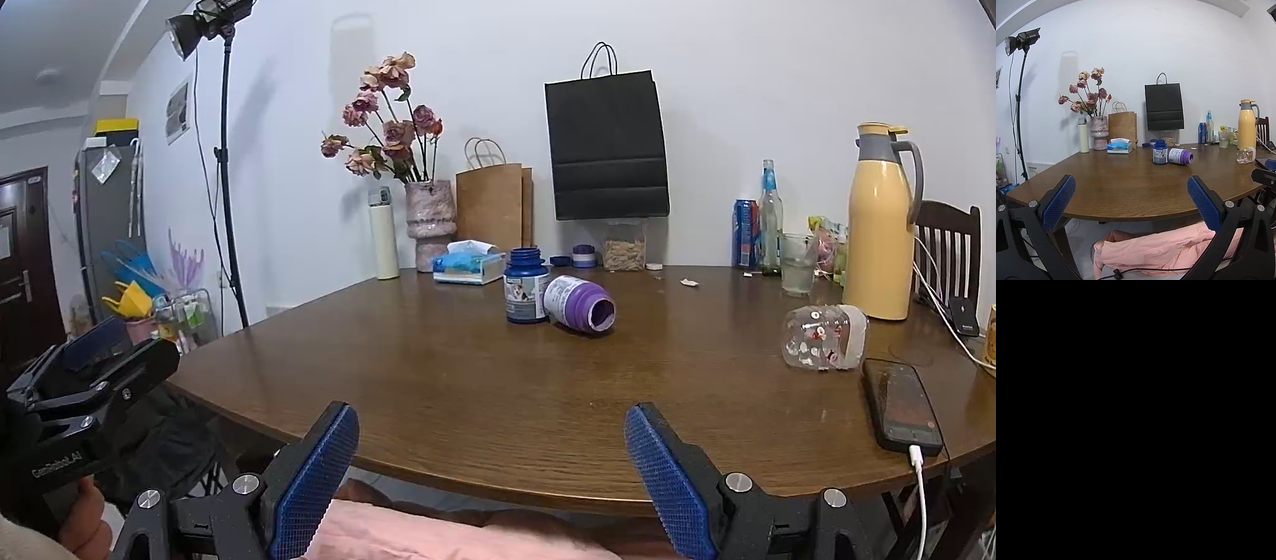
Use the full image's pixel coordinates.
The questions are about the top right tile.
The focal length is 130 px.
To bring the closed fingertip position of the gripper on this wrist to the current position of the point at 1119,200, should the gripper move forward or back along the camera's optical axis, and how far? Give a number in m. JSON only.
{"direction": "forward", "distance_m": 0.152}

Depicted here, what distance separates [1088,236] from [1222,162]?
954 mm

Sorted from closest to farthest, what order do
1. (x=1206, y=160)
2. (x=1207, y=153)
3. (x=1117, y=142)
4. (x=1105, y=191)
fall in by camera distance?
(x=1105, y=191) < (x=1206, y=160) < (x=1207, y=153) < (x=1117, y=142)

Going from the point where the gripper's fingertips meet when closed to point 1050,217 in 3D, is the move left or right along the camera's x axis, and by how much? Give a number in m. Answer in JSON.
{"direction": "left", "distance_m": 0.048}

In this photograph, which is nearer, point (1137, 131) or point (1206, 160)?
point (1206, 160)

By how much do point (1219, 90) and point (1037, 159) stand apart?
183.0 cm

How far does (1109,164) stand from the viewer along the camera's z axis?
56.2cm

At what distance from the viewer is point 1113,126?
37.18 inches

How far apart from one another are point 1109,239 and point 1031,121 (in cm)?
123.4

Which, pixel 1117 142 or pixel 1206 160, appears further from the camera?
pixel 1117 142

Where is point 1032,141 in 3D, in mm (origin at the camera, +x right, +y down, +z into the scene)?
(-996, 18, 1001)

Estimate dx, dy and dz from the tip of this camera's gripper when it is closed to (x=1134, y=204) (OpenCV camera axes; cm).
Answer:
(0.3, 11.0, 13.5)

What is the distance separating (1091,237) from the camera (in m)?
0.724

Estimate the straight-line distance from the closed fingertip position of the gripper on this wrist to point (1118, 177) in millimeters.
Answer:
314

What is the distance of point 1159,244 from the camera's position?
22.0 cm

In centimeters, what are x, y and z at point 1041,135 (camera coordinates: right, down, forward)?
(-87.3, -3.6, 99.6)

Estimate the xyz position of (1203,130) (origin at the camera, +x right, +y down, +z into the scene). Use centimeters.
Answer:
(53.2, -7.0, 95.7)

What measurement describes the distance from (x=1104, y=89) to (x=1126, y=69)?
0.305m

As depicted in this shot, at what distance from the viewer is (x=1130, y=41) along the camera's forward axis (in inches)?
35.73

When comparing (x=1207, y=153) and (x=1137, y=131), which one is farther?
(x=1137, y=131)

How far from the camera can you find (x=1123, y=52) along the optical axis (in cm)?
92.2

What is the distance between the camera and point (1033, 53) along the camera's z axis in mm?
883

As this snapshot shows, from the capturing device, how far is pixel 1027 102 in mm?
955

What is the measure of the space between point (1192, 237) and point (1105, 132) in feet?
2.688

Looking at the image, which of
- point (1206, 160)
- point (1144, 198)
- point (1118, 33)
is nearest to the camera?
point (1144, 198)

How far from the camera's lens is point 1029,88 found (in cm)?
93.8

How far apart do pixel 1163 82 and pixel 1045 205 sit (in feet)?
3.467
